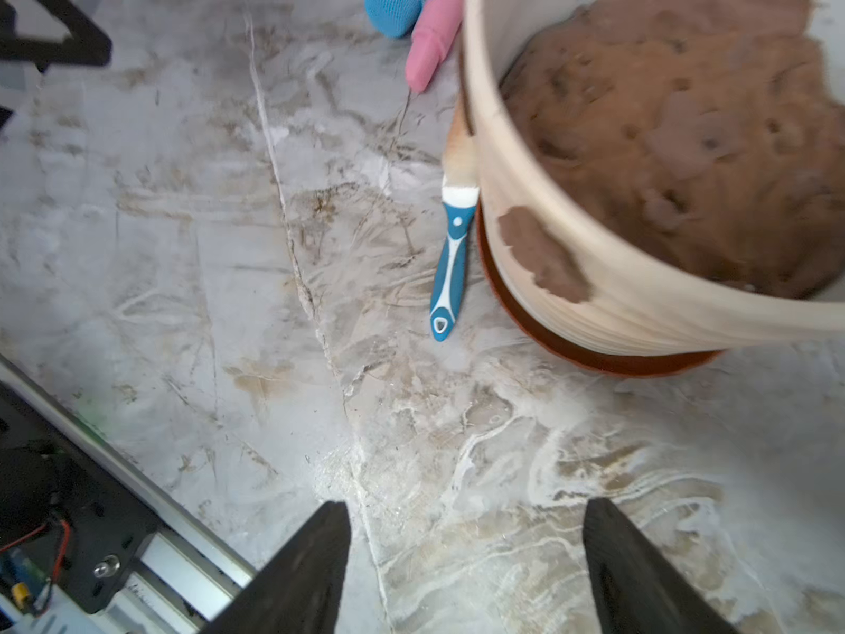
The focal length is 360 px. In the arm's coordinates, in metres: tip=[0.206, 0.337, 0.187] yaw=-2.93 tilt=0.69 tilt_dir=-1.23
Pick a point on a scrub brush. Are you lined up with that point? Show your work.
Scrub brush: pixel (451, 263)
Going straight down, the gripper lands at: (494, 441)
Error right in the picture ≈ -0.033 m
Error up in the picture ≈ 0.125 m
Picture right, in the arm's axes = (cos(yaw), sin(yaw)) = (cos(-2.93), sin(-2.93)) = (-0.978, -0.210)
Picture up, in the arm's axes = (-sin(yaw), cos(yaw)) = (0.210, -0.978)
Move = error right × picture right + error up × picture up = -0.033 × (-0.978, -0.210) + 0.125 × (0.210, -0.978) = (0.059, -0.115) m
New position = tip + move = (0.206, 0.337) + (0.059, -0.115) = (0.265, 0.222) m
Length of the move = √(0.059² + (-0.115)²) = 0.129 m
Lined up (within 0.02 m)? 0.129 ≥ 0.02, so no
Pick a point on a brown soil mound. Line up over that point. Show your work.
Brown soil mound: pixel (682, 137)
Going straight down, the gripper lands at: (494, 441)
Error right in the picture ≈ 0.094 m
Error up in the picture ≈ 0.144 m
Picture right, in the arm's axes = (cos(yaw), sin(yaw)) = (cos(-2.93), sin(-2.93)) = (-0.978, -0.210)
Picture up, in the arm's axes = (-sin(yaw), cos(yaw)) = (0.210, -0.978)
Move = error right × picture right + error up × picture up = 0.094 × (-0.978, -0.210) + 0.144 × (0.210, -0.978) = (-0.062, -0.161) m
New position = tip + move = (0.206, 0.337) + (-0.062, -0.161) = (0.144, 0.176) m
Length of the move = √((-0.062)² + (-0.161)²) = 0.173 m
Lined up already (within 0.02 m)? 0.173 ≥ 0.02, so no
